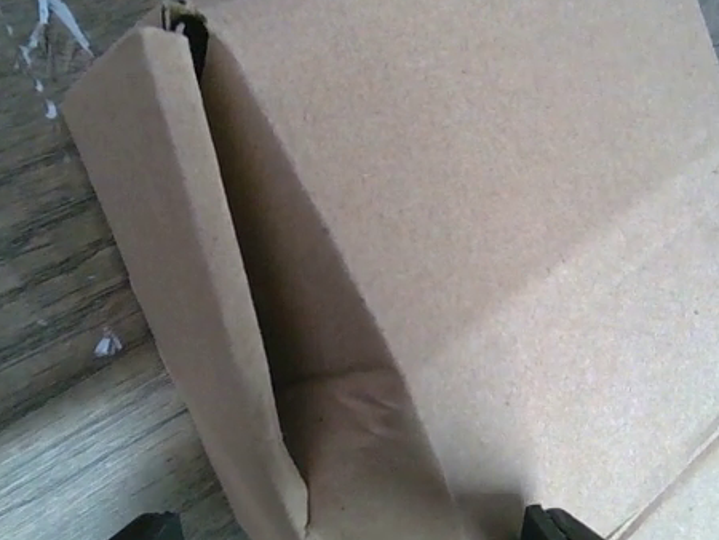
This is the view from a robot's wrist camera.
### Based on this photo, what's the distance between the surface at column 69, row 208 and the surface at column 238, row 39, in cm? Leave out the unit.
7.0

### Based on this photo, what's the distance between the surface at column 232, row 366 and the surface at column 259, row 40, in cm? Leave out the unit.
4.1

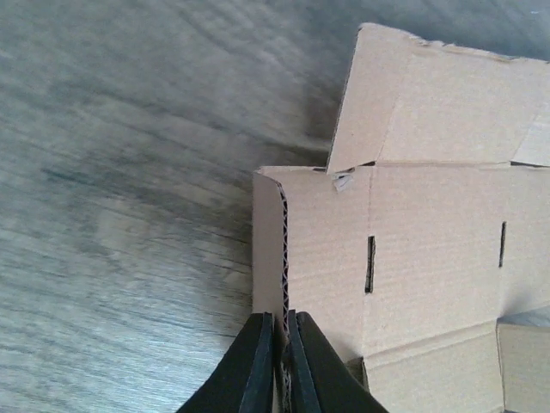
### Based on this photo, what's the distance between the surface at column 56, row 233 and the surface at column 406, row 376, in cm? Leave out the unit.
18.6

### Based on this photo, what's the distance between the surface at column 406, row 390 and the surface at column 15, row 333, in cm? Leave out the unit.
18.7

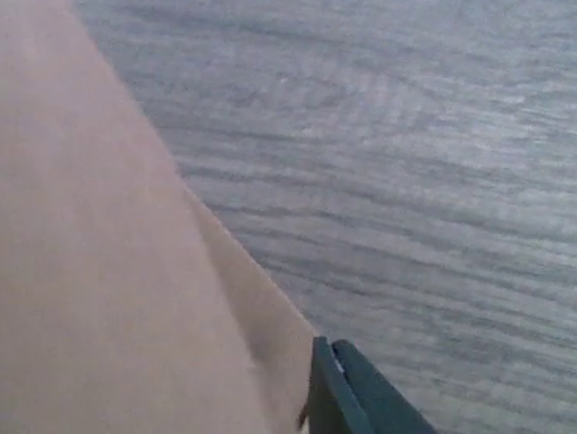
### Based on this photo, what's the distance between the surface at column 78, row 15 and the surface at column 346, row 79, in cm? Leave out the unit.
13.1

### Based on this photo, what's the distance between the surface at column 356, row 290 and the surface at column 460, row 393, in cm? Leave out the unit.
4.2

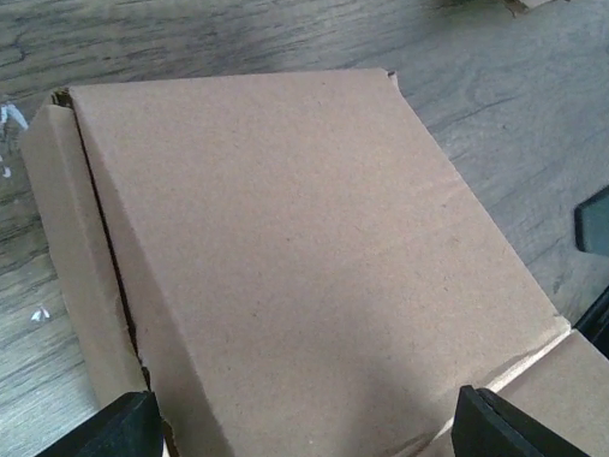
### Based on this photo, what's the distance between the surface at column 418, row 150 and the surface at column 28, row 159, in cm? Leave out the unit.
11.7

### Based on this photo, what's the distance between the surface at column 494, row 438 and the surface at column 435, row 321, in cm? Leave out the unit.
4.2

